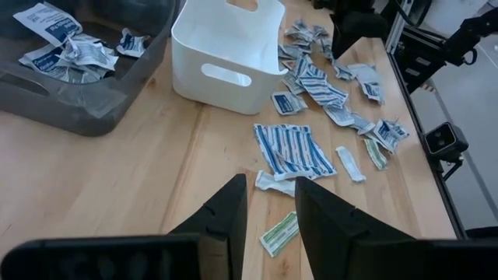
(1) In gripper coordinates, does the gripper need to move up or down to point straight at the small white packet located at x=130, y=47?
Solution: Move the gripper up.
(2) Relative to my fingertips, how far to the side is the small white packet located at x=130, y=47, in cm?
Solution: Just about 17.1 cm to the left.
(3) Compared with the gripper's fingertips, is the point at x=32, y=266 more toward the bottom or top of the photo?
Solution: The point at x=32, y=266 is closer to the bottom edge than the gripper's fingertips.
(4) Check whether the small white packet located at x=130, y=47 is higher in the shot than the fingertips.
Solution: Yes.
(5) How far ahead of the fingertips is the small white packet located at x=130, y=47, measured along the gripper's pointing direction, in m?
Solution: Approximately 0.257 m.
